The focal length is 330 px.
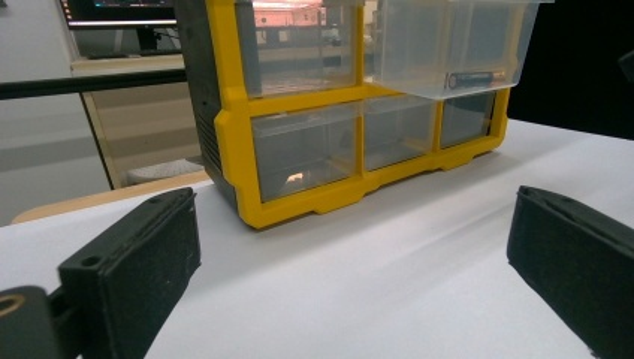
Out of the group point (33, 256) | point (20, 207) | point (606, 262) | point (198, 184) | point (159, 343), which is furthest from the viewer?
point (20, 207)

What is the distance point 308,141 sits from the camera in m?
0.310

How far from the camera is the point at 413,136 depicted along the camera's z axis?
15.33 inches

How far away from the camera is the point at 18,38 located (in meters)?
1.141

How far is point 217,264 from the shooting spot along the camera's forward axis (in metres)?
0.268

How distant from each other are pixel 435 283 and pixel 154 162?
1.321 m

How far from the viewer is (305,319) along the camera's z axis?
213 millimetres

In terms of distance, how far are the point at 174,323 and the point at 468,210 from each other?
281mm

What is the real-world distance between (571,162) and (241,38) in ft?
1.424

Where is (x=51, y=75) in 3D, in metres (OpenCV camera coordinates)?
(-0.996, -0.391, 1.207)

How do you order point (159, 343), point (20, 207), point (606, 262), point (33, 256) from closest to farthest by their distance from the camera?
point (606, 262) → point (159, 343) → point (33, 256) → point (20, 207)

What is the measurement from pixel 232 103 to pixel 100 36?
183.5cm

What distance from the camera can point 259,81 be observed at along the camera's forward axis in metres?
0.266

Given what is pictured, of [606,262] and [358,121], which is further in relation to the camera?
[358,121]

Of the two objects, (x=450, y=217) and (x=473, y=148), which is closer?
(x=450, y=217)

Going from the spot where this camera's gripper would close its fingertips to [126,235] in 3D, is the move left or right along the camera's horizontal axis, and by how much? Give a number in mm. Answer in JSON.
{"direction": "left", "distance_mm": 49}

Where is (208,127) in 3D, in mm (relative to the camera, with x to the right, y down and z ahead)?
(-107, -51, 320)

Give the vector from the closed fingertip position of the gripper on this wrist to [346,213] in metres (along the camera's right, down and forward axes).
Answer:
(0.020, 0.027, 0.220)

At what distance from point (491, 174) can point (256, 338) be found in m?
0.340

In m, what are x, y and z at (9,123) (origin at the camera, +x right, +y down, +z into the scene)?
(-1.035, -0.190, 1.085)

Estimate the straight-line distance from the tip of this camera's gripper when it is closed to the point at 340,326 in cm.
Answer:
12.7

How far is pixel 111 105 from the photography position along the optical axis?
1181mm

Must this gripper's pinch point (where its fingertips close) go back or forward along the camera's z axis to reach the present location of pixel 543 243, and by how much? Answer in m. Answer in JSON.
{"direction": "back", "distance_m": 0.037}

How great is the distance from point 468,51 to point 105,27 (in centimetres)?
167.2

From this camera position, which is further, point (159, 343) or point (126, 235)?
point (159, 343)

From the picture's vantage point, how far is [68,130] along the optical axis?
1165mm

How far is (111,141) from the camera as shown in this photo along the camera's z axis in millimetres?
1217
